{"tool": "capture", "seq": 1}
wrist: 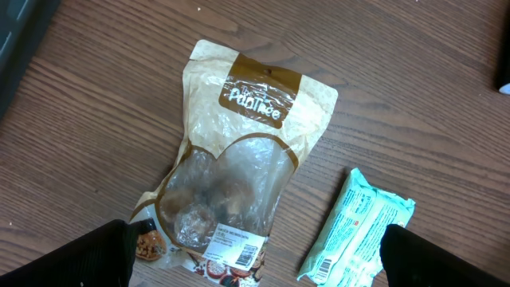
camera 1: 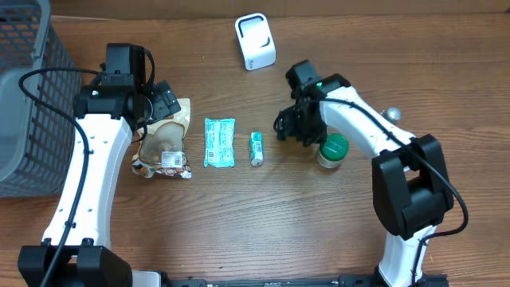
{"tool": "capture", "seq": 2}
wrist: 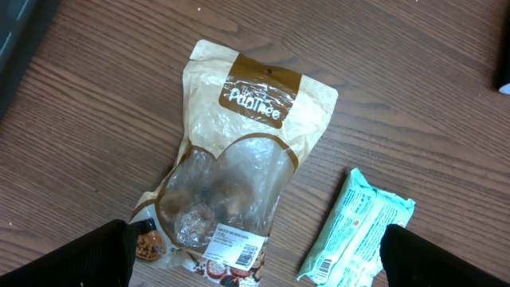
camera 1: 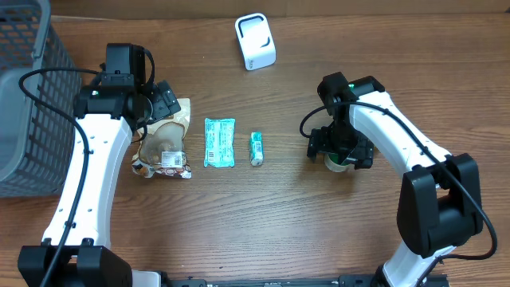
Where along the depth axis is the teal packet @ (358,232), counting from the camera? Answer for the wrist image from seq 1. 10.2 in
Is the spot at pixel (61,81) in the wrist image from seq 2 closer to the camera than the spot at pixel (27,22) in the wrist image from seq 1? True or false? False
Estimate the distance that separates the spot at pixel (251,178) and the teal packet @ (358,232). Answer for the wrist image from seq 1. 4.8 in
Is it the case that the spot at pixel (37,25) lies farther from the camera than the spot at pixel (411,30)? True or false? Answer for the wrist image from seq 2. False
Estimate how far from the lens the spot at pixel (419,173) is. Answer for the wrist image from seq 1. 11.3 in
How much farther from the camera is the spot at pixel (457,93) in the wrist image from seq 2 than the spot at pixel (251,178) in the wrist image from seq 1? 1.7 in
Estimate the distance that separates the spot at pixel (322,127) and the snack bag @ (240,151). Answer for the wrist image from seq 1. 3.6 in
